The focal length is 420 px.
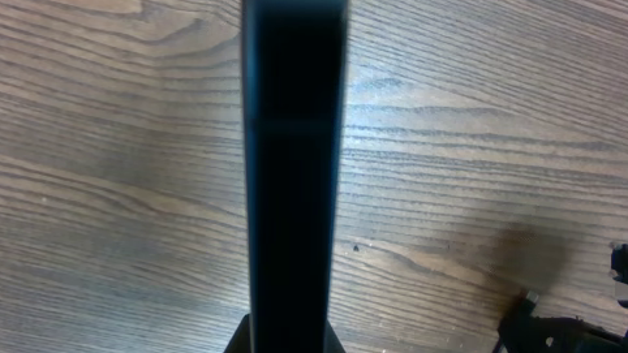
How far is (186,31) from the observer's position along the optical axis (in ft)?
0.927

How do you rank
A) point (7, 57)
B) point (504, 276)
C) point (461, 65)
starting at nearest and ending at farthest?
point (7, 57)
point (461, 65)
point (504, 276)

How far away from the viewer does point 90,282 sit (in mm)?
286

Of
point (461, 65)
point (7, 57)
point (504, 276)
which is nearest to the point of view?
point (7, 57)

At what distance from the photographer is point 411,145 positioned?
319mm

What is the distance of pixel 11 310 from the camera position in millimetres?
278

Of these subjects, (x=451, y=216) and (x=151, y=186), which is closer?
(x=151, y=186)

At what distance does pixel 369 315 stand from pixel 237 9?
0.243 metres

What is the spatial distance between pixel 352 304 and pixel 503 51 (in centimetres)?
22.1

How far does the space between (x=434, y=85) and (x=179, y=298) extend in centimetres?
24.3

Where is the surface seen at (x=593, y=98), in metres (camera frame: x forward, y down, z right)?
(0.342, -0.061, 0.218)

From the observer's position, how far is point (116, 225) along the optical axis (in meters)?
0.286

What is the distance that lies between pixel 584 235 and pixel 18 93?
17.08 inches

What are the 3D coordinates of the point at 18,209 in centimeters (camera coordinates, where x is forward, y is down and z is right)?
(27.3, 2.2, -19.9)

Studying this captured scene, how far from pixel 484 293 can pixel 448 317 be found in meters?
0.034

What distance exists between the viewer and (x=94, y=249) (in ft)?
0.933

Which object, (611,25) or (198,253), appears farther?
(611,25)

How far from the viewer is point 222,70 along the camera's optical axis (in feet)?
0.949

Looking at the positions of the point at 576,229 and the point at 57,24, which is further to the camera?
the point at 576,229

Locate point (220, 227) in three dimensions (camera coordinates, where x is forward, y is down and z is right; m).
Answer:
(0.299, 0.036, -0.067)

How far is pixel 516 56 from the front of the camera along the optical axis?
32.7cm

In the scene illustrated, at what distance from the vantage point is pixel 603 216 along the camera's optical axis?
354 mm

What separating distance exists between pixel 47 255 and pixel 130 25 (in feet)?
0.548
